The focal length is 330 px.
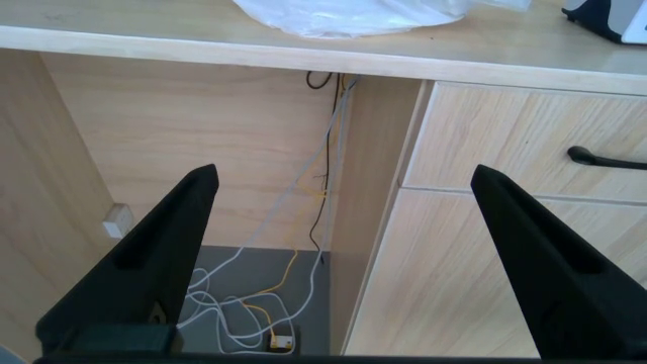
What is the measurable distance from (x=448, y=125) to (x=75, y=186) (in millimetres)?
994

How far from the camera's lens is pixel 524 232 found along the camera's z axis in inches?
3.89

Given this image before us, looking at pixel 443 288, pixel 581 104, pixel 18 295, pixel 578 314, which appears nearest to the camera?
pixel 578 314

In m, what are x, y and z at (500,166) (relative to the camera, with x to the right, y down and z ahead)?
(0.188, -0.022, 0.346)

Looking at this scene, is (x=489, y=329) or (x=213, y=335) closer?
(x=489, y=329)

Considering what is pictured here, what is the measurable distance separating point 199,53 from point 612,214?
0.436m

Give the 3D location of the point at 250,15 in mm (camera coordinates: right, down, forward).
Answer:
(-66, -160, 310)

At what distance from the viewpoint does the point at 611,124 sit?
1.005 feet

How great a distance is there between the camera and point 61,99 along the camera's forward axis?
0.844 m

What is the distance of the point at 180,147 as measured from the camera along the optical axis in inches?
37.03

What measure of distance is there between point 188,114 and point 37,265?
51.8 centimetres

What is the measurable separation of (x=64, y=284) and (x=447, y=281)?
987 mm

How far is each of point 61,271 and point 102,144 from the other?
1.179ft

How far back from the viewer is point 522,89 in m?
0.288

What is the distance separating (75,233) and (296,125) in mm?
685

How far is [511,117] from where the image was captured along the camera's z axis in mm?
306

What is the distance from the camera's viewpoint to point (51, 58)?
0.786 metres

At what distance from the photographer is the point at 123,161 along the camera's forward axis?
981 millimetres

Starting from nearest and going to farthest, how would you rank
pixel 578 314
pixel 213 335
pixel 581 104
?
pixel 578 314, pixel 581 104, pixel 213 335

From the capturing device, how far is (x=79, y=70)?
799 millimetres

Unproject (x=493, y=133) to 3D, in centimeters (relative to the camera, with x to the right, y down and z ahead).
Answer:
(16.7, -5.1, 31.9)

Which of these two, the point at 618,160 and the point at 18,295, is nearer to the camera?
the point at 618,160

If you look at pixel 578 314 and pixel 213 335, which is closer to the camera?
pixel 578 314
